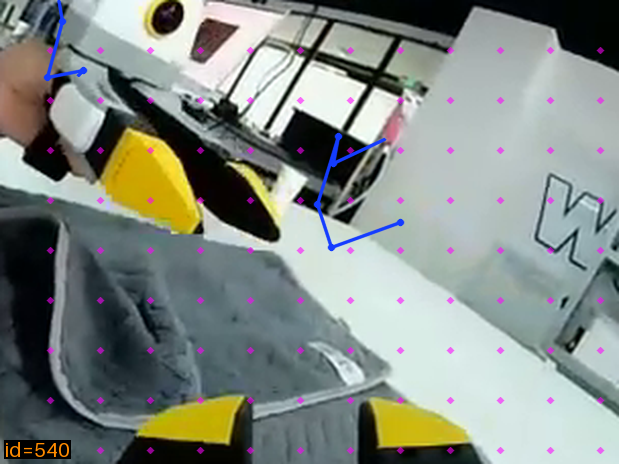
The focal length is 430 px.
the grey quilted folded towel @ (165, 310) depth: 0.8 feet.
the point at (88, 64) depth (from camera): 0.6 feet.
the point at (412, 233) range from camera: 9.7 feet.
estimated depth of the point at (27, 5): 15.8 feet.
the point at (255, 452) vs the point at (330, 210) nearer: The point at (255, 452).
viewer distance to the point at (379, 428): 0.3 feet.
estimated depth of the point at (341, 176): 12.1 feet.
